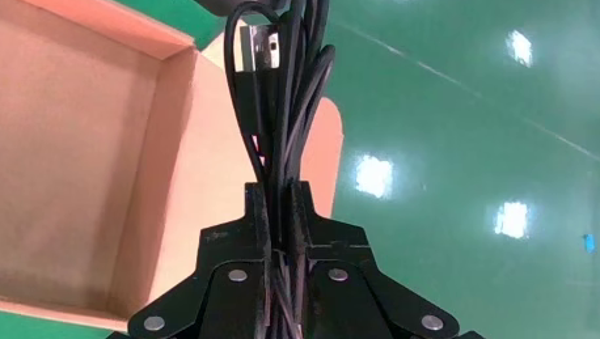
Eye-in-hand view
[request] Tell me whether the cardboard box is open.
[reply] Yes, the cardboard box is open.
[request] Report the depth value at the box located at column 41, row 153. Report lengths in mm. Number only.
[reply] 414
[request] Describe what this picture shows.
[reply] A black gripper holds a bundle of black cable above a green surface, with an open cardboard box on the left.
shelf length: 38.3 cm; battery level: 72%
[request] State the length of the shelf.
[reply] 38.3 cm
